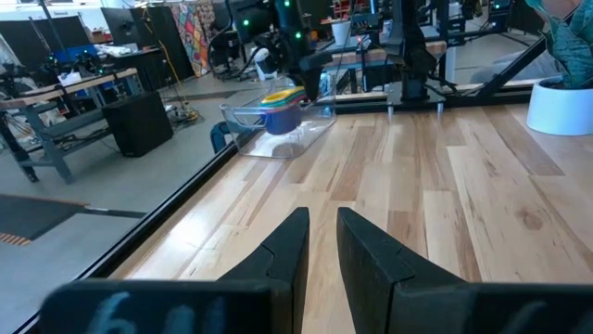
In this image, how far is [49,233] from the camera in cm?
215.7

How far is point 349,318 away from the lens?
0.862 ft

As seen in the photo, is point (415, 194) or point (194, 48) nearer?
point (415, 194)

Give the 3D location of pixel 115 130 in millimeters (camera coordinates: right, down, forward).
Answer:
(-1978, -423, 3221)

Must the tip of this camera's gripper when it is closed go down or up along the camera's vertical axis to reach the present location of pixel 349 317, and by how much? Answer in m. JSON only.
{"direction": "down", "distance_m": 0.111}

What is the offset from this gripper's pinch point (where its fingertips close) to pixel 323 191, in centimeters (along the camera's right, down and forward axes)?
(2.8, 1.4, 34.3)

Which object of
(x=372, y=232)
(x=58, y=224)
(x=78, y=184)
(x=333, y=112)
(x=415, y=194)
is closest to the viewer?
(x=372, y=232)

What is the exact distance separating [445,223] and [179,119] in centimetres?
407.5

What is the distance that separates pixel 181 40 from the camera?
164.54 inches

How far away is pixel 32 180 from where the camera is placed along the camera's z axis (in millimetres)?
3141

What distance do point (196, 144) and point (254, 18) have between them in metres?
2.986

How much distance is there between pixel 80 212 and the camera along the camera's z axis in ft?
7.727

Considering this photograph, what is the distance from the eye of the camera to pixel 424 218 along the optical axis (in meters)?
0.362

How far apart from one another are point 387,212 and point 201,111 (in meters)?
4.422

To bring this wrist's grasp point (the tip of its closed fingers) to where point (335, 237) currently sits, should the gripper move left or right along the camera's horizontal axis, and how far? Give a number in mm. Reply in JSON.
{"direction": "right", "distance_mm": 35}

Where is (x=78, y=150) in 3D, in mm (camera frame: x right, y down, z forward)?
(-2786, -237, 3764)

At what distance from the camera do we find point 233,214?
0.439m

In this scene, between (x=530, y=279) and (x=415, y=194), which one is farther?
(x=415, y=194)

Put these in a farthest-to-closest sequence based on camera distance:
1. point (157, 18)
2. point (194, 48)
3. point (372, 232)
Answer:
point (194, 48)
point (157, 18)
point (372, 232)

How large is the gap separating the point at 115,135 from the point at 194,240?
3447 mm

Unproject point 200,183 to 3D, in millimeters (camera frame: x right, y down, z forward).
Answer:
(-174, 24, 534)

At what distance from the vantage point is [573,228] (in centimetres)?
30.8

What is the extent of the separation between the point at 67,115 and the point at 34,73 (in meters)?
1.067

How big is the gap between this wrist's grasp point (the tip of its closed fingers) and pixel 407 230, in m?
0.271

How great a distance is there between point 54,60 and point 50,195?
1.202 m

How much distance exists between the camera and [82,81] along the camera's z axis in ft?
7.607

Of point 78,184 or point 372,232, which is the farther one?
point 78,184
